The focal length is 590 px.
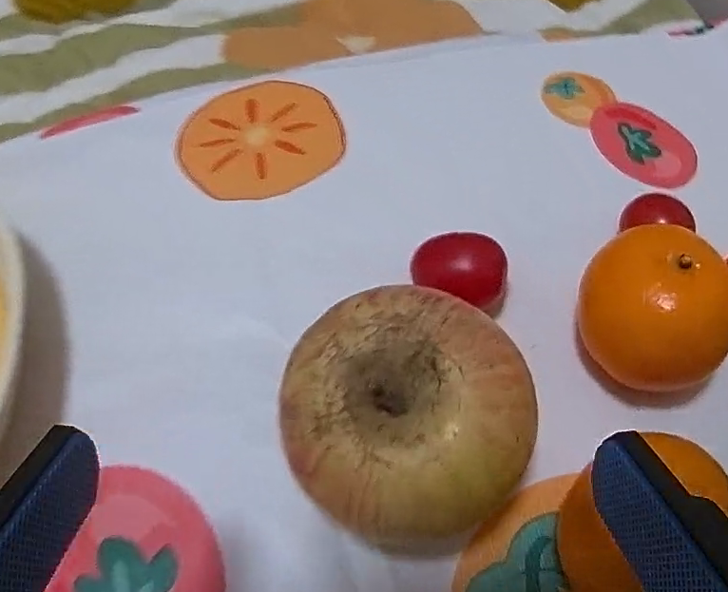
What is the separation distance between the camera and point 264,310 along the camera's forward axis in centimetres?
22.4

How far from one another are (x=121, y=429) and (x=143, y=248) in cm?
8.3

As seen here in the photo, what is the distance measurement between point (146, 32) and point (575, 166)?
1.905 ft

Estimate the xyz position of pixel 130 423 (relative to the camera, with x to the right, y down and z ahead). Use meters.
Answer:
(-0.085, 0.047, 0.199)

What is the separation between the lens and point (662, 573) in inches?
3.23

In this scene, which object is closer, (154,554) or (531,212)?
(154,554)

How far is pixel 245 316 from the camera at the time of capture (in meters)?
0.223

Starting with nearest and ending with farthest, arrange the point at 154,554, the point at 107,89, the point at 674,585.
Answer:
1. the point at 674,585
2. the point at 154,554
3. the point at 107,89

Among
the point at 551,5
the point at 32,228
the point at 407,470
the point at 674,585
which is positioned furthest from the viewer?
the point at 551,5

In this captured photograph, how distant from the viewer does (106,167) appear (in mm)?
268

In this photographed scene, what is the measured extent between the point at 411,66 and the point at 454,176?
0.281 ft

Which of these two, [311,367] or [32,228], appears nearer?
[311,367]

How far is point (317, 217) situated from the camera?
0.813ft

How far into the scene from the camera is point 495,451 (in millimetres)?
145

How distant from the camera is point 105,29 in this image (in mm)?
636

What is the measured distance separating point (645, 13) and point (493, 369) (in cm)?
63.3

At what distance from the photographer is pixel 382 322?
0.508 feet

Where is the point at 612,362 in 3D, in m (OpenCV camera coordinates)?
(0.085, 0.023, 0.186)

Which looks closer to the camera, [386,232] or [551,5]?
[386,232]

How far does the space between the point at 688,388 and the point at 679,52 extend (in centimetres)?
24.0

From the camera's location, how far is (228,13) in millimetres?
640

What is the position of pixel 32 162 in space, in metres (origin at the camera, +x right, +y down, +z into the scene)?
(-0.179, -0.071, 0.274)

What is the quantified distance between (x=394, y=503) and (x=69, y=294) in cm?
16.8
